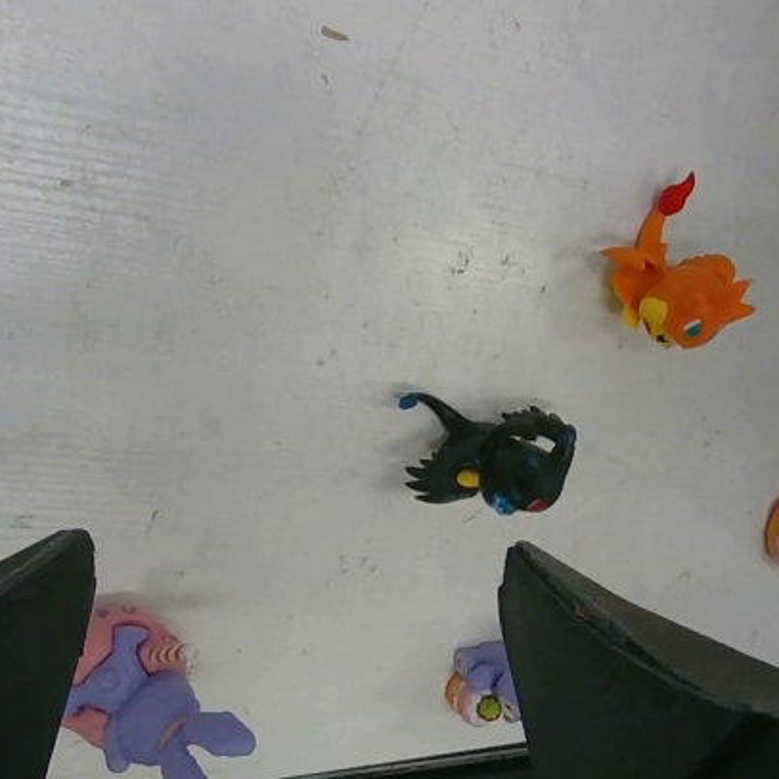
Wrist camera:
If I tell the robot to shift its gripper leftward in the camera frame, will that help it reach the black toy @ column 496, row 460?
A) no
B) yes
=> A)
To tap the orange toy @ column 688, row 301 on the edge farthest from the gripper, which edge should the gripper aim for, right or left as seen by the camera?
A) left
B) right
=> B)
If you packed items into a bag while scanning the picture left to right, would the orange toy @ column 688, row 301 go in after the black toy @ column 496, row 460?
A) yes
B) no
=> A)
